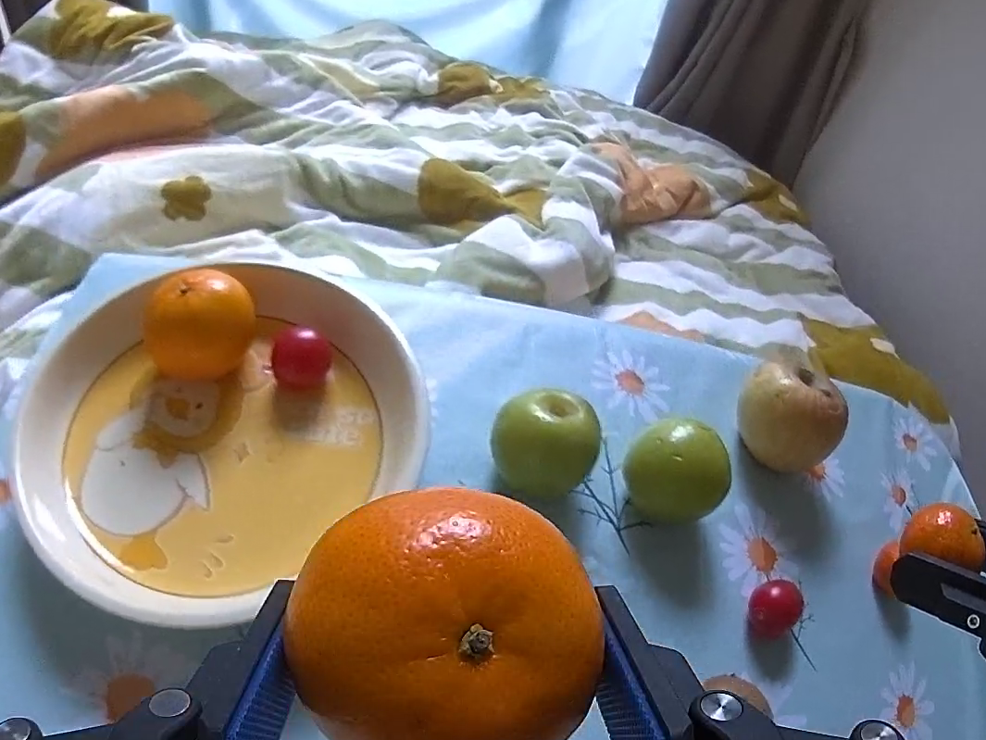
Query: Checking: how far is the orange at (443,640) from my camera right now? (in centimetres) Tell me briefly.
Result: The z-distance from the camera to the orange at (443,640) is 8.0 centimetres.
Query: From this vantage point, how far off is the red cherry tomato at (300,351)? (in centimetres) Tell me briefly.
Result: The red cherry tomato at (300,351) appears at a camera distance of 26.7 centimetres.
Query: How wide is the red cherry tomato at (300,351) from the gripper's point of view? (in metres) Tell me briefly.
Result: To fit around the red cherry tomato at (300,351), the fingers should spread 0.030 metres.
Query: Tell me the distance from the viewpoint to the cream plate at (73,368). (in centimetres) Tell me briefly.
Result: Seen from the camera, the cream plate at (73,368) lies at a depth of 24.7 centimetres.
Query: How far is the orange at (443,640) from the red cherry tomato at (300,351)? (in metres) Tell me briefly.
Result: The orange at (443,640) and the red cherry tomato at (300,351) are 0.213 metres apart.
